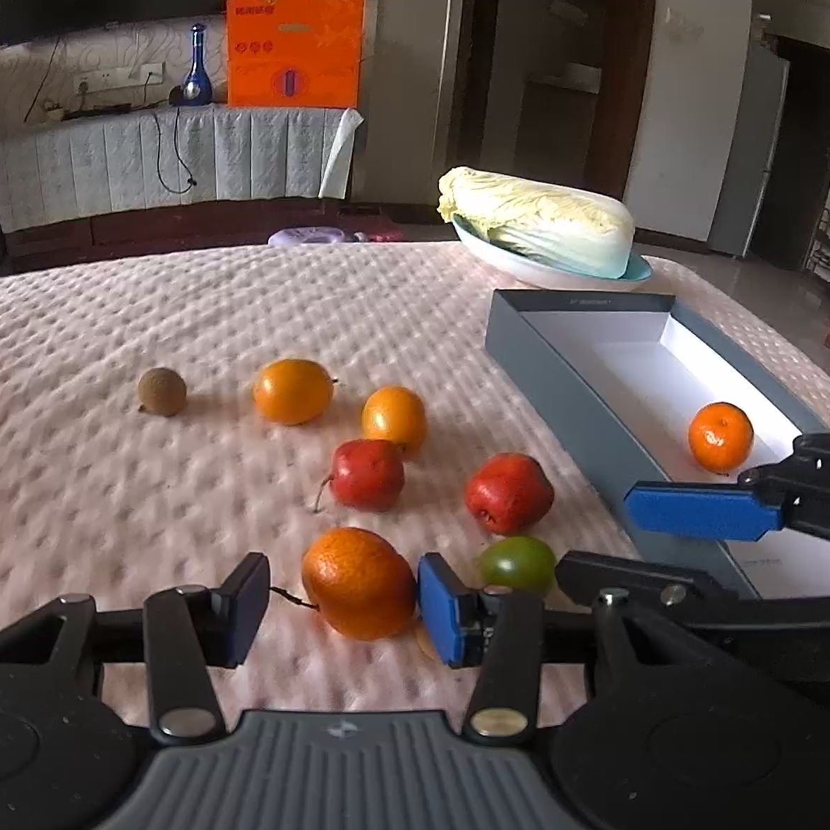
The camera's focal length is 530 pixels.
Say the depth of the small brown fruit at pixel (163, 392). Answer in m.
That's 0.255 m.
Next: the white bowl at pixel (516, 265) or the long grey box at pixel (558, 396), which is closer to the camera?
Looks like the long grey box.
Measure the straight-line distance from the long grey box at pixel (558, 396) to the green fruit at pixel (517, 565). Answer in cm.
Looks like 11.6 cm.
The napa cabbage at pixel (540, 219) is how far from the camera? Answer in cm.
Approximately 42.5 cm.
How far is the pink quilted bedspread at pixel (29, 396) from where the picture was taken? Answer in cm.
I'd say 26.7 cm.
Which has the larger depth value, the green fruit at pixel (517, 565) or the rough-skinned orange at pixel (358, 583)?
The green fruit is farther.
